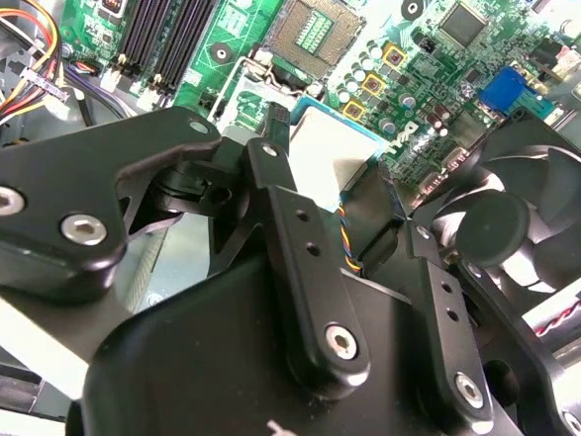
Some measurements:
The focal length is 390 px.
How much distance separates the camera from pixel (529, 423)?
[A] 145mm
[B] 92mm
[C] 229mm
[B]
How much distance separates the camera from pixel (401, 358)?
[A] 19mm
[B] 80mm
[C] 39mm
[B]
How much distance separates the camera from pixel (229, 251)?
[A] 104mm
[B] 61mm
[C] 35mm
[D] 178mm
[A]
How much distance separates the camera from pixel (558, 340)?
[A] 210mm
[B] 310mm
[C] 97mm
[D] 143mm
[D]
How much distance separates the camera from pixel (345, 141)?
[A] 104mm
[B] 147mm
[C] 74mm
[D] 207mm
[B]
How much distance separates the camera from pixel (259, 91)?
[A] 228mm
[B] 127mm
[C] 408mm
[A]
